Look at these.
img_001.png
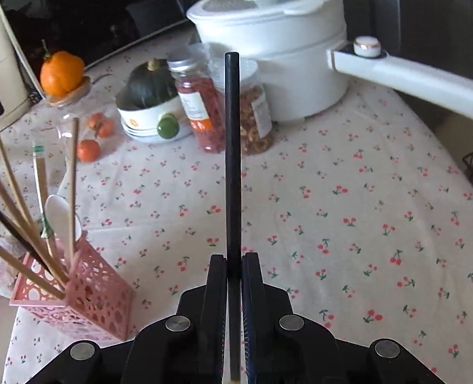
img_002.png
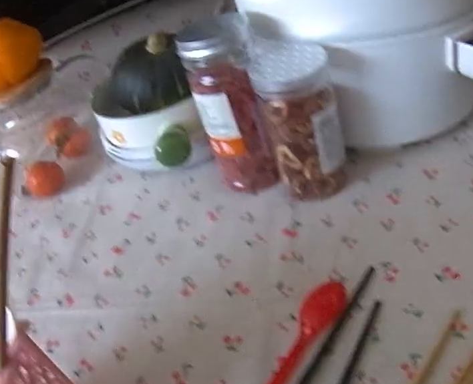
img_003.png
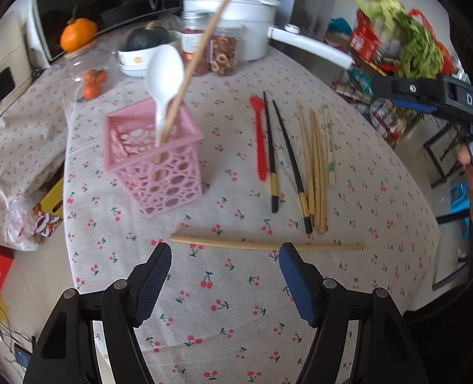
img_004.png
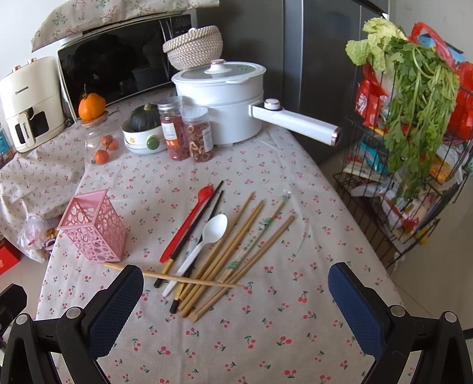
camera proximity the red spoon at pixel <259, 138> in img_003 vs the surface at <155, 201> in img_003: surface at <155, 201> in img_003
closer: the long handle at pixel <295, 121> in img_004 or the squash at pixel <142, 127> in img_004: long handle
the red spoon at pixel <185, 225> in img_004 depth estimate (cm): 38
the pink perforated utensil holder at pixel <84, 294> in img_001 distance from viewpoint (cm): 23
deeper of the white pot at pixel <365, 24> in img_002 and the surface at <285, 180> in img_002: surface at <285, 180> in img_002
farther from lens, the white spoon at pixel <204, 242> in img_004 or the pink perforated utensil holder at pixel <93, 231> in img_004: white spoon
